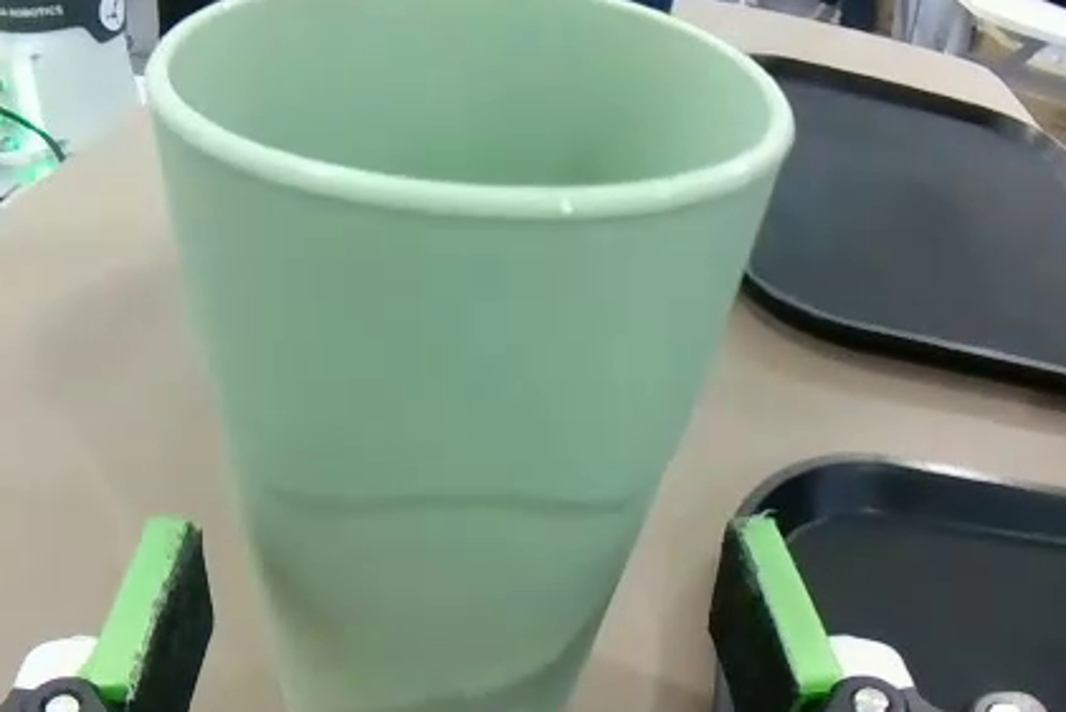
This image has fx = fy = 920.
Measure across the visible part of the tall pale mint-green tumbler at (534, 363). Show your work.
True size: about 6.9 cm
Opposite edges: (226, 428), (724, 324)
Size in pixels = sqrt((724 - 226)^2 + (428 - 324)^2) = 509 px
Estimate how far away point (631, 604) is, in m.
0.242
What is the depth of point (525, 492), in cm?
11.3
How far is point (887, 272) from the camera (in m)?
0.397
